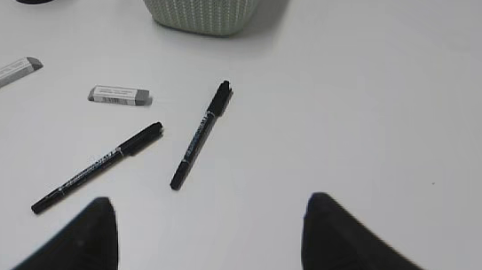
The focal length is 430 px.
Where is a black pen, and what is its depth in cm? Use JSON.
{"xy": [146, 136], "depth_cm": 41.7}
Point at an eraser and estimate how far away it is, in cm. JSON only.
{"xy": [103, 93], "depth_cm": 45.0}
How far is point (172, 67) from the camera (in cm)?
48.7
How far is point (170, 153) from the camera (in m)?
0.415
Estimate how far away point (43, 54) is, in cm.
50.2
